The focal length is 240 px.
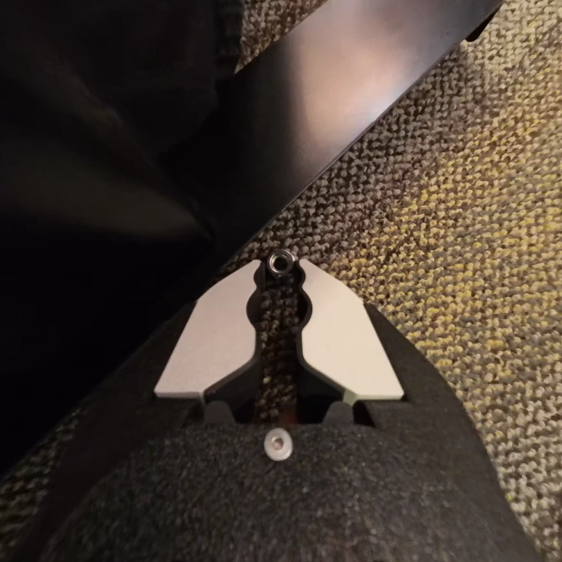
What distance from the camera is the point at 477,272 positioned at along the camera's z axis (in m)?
0.15

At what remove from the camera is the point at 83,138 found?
0.04 m

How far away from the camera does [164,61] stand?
0.08 m

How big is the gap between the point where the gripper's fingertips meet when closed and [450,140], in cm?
15.1

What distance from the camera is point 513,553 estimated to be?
39 mm

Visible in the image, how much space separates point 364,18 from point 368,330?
184mm

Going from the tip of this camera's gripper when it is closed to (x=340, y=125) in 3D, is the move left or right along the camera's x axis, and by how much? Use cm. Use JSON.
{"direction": "right", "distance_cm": 3.3}

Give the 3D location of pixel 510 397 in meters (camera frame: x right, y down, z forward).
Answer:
(0.136, 0.069, 0.140)

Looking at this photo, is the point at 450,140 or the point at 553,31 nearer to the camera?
the point at 450,140

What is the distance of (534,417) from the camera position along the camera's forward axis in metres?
0.14

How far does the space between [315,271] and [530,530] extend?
0.608 ft

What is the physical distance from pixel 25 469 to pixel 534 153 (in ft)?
1.20

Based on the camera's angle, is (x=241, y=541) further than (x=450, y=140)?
No

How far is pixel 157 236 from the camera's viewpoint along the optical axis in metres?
0.08

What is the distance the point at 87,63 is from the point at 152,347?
0.08 m

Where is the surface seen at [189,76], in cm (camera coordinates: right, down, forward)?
(-3.6, -8.0, 9.2)

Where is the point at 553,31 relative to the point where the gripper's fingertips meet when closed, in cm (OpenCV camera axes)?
(21.6, -18.8, 4.3)

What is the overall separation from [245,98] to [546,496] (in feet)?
0.91

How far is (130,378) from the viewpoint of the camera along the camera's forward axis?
6.6 centimetres

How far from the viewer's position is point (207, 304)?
9.3 centimetres

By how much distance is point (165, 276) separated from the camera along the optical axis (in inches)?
4.17

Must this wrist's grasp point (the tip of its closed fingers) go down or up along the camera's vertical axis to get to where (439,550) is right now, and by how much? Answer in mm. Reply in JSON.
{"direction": "down", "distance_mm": 52}

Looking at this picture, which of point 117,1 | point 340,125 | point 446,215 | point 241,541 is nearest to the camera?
point 241,541

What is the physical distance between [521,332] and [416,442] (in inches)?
5.98

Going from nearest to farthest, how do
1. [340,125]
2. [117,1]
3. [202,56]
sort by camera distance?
[117,1]
[202,56]
[340,125]

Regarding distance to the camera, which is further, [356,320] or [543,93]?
[543,93]

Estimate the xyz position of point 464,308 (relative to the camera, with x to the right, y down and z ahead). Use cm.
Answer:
(11.5, 1.7, 14.7)
